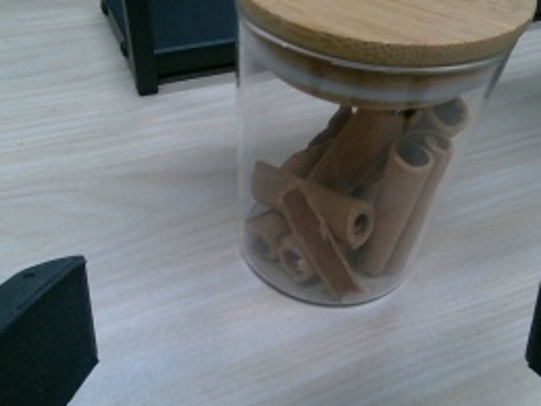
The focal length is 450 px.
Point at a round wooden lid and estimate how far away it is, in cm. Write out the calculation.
Position in the image: (406, 34)
Edge pixels: (273, 33), (519, 33)
Size in pixels = 519 - 273 = 246 px
True size ~ 4.9 cm
Depth = focal length * true size / size in pixels = 450 * 4.9 / 246 = 9.0 cm
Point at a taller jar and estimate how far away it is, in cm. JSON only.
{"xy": [367, 75], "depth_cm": 9.0}
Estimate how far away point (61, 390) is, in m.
0.079
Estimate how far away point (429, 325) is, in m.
0.149
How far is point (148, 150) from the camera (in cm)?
19.9
